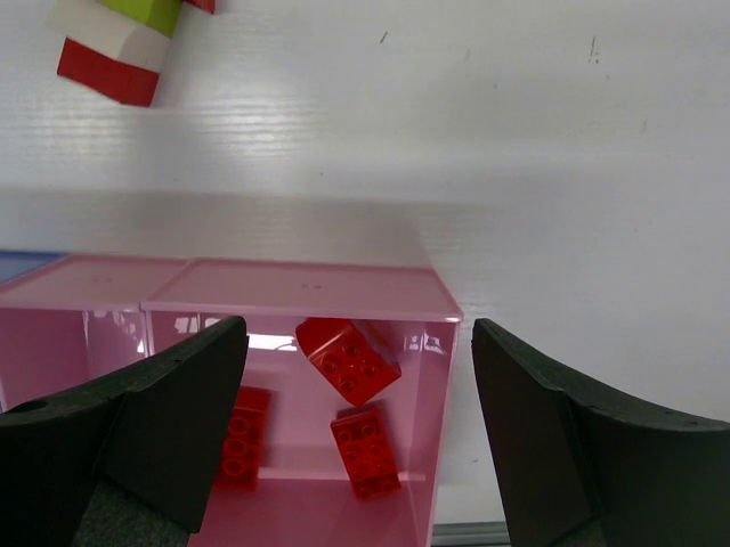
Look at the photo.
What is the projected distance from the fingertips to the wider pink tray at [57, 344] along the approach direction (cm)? 4.9 cm
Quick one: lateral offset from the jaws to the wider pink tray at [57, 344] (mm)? left: 178 mm
